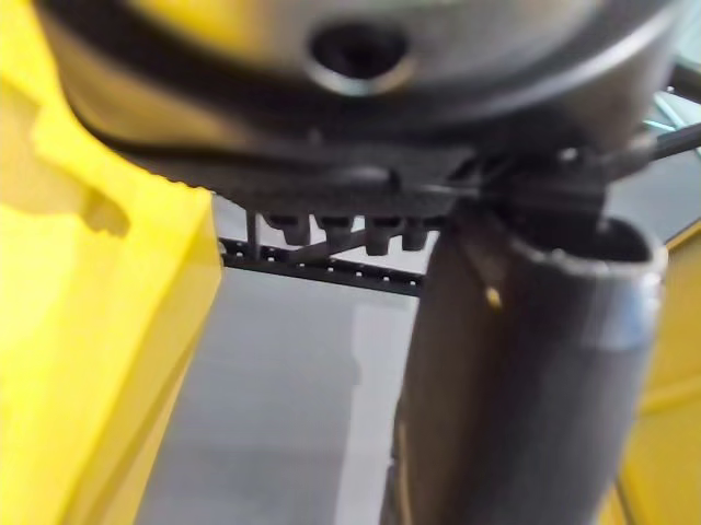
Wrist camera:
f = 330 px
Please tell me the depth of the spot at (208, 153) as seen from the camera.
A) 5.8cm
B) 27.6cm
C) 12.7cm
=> A
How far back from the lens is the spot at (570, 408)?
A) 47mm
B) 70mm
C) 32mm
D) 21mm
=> A
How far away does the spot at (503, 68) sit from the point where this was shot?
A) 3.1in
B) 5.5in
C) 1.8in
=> C
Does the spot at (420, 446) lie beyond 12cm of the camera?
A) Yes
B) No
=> B
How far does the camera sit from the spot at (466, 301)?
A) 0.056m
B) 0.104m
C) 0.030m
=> A
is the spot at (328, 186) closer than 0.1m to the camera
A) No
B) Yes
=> B
